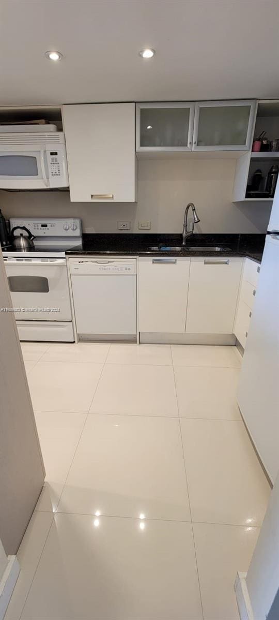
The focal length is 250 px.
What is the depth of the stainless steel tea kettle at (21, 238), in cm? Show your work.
Edges: (23, 225), (22, 251)
Real size ≈ 23.5 cm
Size in the image = √((23 - 22)² + (251 - 225)²) = 26 px
Distance = focal length · real size / size in the image = 250 · 23.5 / 26 = 226.0 cm
